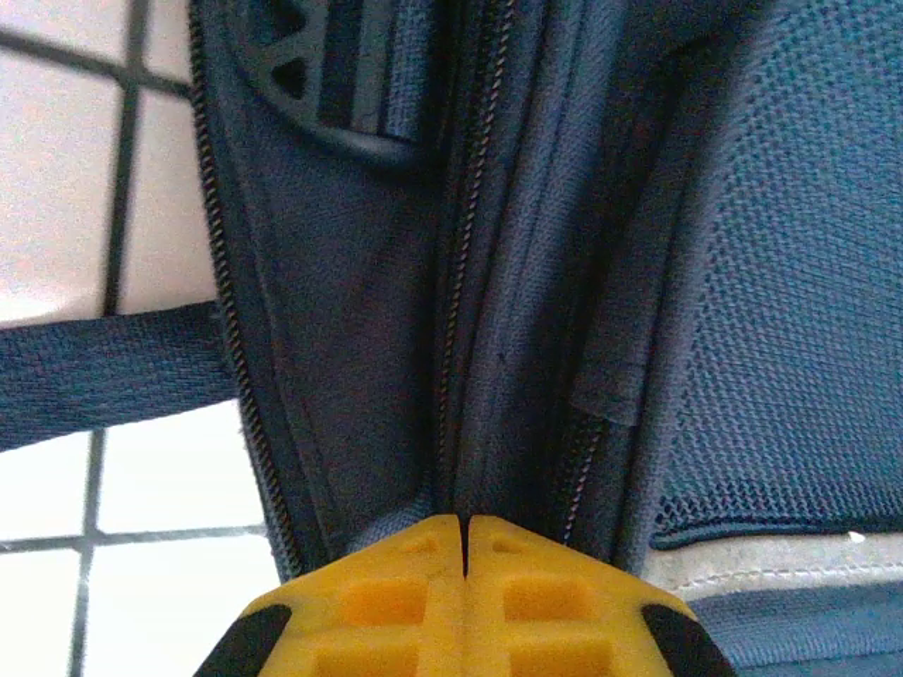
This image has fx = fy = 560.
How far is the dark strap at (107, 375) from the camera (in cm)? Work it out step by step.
Real size ≈ 2.3 cm
Endpoints: (96, 320), (118, 424)
Size in the image = √((118 - 96)² + (424 - 320)²) = 106 px
Depth = focal length · real size / size in the image = 560 · 2.3 / 106 = 12.2 cm
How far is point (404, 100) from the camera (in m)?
0.10
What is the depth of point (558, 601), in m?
0.07
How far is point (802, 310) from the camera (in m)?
0.10
